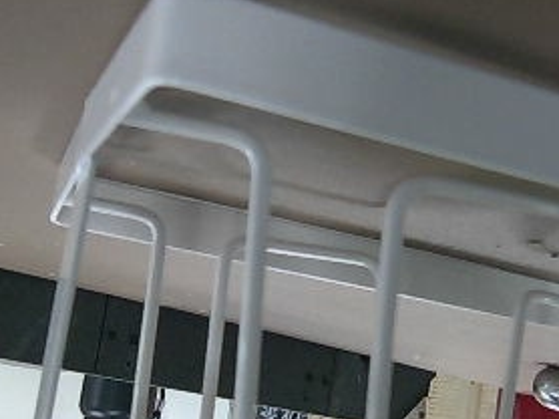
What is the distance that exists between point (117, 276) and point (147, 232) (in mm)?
209

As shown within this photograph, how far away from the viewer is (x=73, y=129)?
21.2 centimetres

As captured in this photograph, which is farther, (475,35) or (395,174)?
(395,174)

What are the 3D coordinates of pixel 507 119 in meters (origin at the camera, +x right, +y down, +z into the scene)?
(0.034, -0.013, 0.142)

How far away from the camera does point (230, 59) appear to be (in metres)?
0.128

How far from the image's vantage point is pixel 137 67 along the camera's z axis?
0.134m

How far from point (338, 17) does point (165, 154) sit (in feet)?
0.296

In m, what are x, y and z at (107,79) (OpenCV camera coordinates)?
(-0.030, -0.022, 0.163)

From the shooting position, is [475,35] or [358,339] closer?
[475,35]

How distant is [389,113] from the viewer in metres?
0.135

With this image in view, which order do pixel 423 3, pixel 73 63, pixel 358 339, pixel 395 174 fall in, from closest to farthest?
pixel 423 3, pixel 73 63, pixel 395 174, pixel 358 339

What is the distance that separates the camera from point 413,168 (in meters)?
0.201

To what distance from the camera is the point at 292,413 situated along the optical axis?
2.391 feet

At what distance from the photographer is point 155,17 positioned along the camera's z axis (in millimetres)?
131

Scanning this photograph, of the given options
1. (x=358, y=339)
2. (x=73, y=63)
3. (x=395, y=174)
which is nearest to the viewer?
(x=73, y=63)

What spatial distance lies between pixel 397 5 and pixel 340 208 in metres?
0.117

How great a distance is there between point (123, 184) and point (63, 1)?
4.44 inches

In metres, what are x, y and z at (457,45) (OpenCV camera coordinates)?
(0.026, -0.024, 0.140)

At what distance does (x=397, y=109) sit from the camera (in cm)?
13.5

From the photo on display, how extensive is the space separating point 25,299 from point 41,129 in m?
0.306

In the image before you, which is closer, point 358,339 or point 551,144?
point 551,144

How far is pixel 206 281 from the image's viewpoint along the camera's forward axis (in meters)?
0.414
